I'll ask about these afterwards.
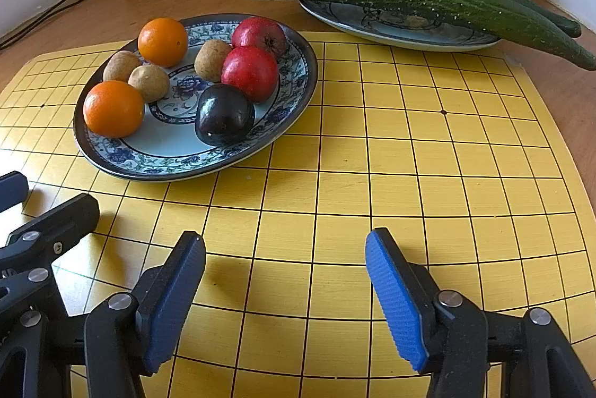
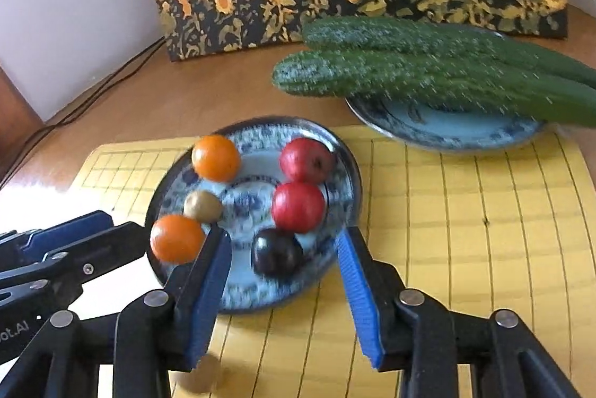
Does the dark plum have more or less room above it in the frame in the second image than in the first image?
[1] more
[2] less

1

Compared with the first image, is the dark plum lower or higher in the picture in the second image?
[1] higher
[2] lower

2

